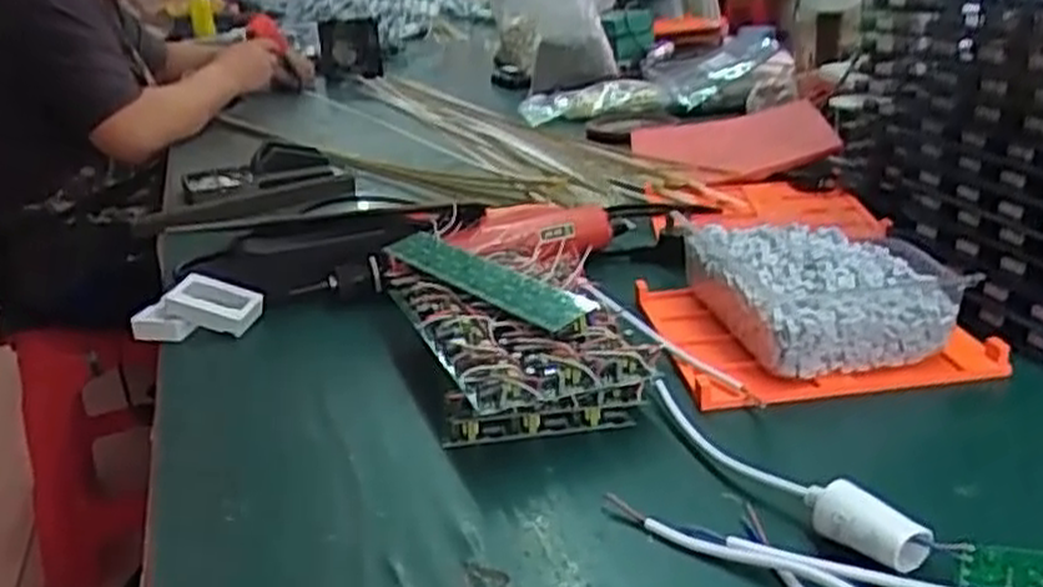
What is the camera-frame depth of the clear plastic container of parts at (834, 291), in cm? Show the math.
Edge pixels: (685, 272), (984, 278)
Physical size across the view ≈ 20.0 cm
Apparent size = √((984 − 685)² + (278 − 272)²) = 299 px
Focal length ≈ 900 px
Depth = focal length × physical size / apparent size = 900 × 20.0 / 299 = 60.2 cm
